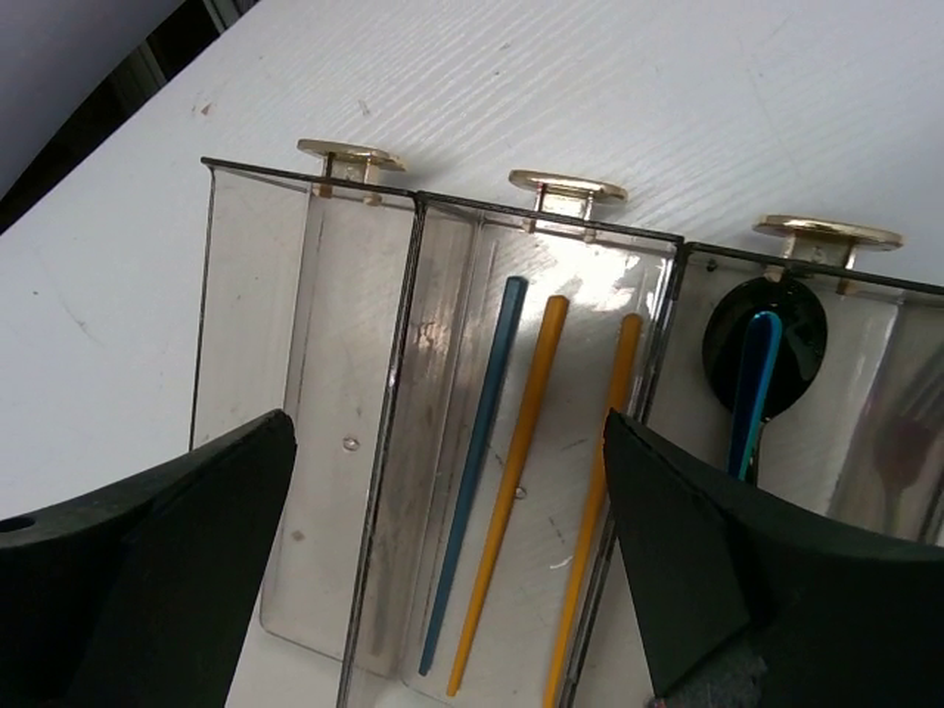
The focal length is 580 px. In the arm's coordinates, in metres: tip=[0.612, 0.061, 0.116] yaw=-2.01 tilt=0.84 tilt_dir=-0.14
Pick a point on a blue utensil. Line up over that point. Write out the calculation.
Blue utensil: at (516, 286)
Going straight down, the gripper lands at: (528, 382)
Gap right in the image ≈ -0.004 m
Gap up in the image ≈ 0.038 m
Image right, in the arm's axes = (cos(yaw), sin(yaw)) = (cos(-2.01), sin(-2.01)) = (-0.425, -0.905)
Image up, in the arm's axes = (-sin(yaw), cos(yaw)) = (0.905, -0.425)
Move = gap right * image right + gap up * image up = -0.004 * (-0.425, -0.905) + 0.038 * (0.905, -0.425) = (0.036, -0.013) m
New position = tip + move = (0.612, 0.061) + (0.036, -0.013) = (0.648, 0.048) m
Length of the move = sqrt(0.036^2 + (-0.013)^2) = 0.038 m
Lined up before the move (within 0.02 m)? 0.038 >= 0.02, so no
